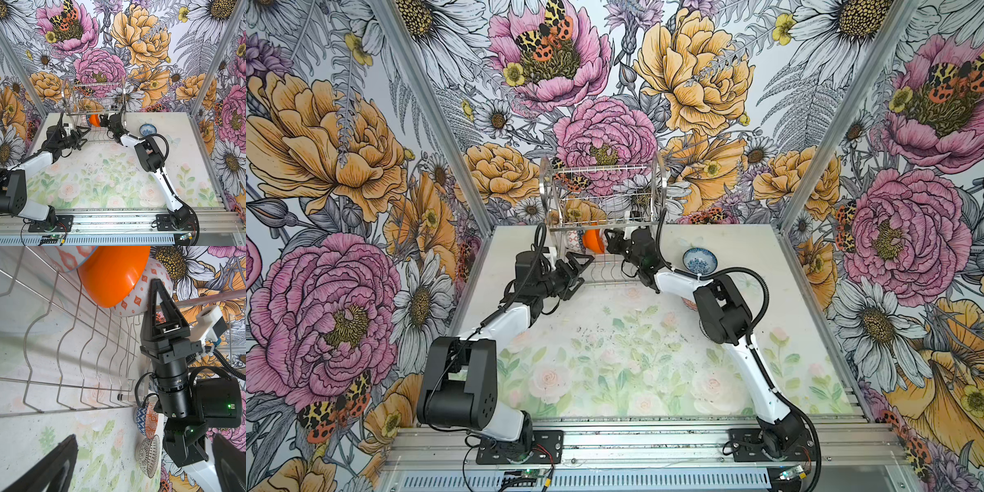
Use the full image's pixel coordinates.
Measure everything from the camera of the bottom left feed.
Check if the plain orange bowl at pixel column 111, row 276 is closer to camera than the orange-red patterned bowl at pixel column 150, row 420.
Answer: yes
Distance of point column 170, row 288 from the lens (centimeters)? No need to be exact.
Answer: 21 centimeters
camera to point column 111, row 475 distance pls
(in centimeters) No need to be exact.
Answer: 35 centimeters
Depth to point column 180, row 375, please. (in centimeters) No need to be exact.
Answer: 20 centimeters
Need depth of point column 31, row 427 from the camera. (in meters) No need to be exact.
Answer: 0.21 meters
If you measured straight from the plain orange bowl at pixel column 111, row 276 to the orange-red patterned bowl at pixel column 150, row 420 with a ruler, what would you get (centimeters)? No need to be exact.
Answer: 43 centimeters
